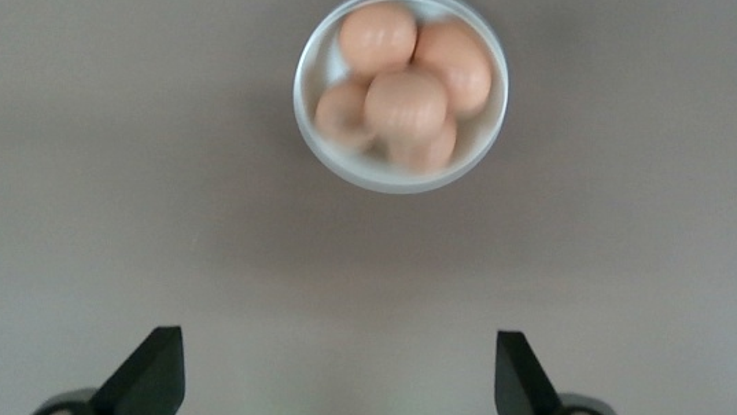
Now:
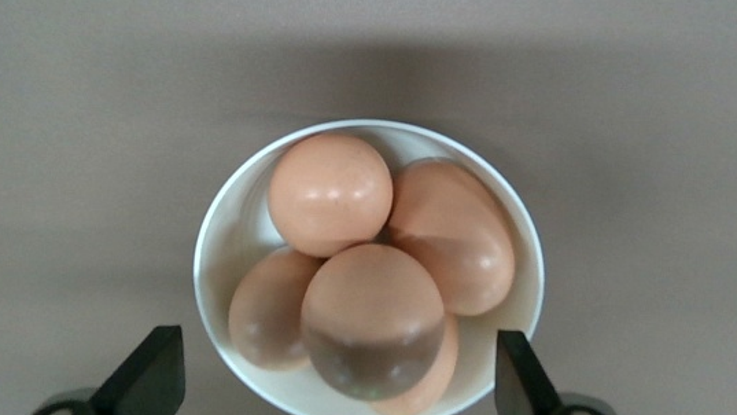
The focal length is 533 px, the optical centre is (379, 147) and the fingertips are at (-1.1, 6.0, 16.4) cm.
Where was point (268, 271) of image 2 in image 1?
[340, 88]
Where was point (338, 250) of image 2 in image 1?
[383, 72]
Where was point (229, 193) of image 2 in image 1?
[315, 39]
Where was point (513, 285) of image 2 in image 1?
[489, 95]
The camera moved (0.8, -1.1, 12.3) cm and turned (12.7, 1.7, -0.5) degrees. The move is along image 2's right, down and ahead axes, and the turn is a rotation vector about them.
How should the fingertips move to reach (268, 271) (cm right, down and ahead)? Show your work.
In image 1: (340, 88)
Lens distortion: small
Corrected for the turn = (340, 88) rotated by (-12.7, -1.7, 0.5) degrees = (324, 206)
Parallax in y = 206 − 271 = -65 px
Pixels from centre = 206 − 147 = 59 px
Depth = (focal length × move down − pixels from centre × move ahead) ÷ parallax = (533 × (-1.1) − 59 × 12.3) ÷ (-65) = (-586.3 − 725.7) ÷ (-65) = -1312 ÷ (-65) = 20.2 cm
Right of the camera = (x − centre x) × depth ÷ focal length = (268 − 379) × 20.2 ÷ 533 = -4.2 cm
Down from the camera = (y − centre y) × depth ÷ focal length = (271 − 147) × 20.2 ÷ 533 = 4.7 cm
From the fingertips = (right, down, depth) − fingertips = (-4.2, 4.7, 20.2) − (-1.1, 6.0, 16.4) = (-3.1, -1.3, 3.8) cm
Would the fingertips close on that exact spot? no
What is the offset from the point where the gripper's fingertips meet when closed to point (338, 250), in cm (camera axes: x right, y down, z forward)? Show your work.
In image 1: (383, 72)
Lens distortion: small
Corrected for the turn = (383, 72) rotated by (-12.7, -1.7, 0.5) degrees = (367, 191)
Parallax in y = 191 − 250 = -59 px
Pixels from centre = 191 − 147 = 44 px
Depth = (focal length × move down − pixels from centre × move ahead) ÷ parallax = (533 × (-1.1) − 44 × 12.3) ÷ (-59) = (-586.3 − 541.2) ÷ (-59) = -1127.5 ÷ (-59) = 19.1 cm
Right of the camera = (x − centre x) × depth ÷ focal length = (338 − 379) × 19.1 ÷ 533 = -1.5 cm
Down from the camera = (y − centre y) × depth ÷ focal length = (250 − 147) × 19.1 ÷ 533 = 3.7 cm
From the fingertips = (right, down, depth) − fingertips = (-1.5, 3.7, 19.1) − (-1.1, 6.0, 16.4) = (-0.4, -2.3, 2.7) cm
Would the fingertips close on that exact spot? no
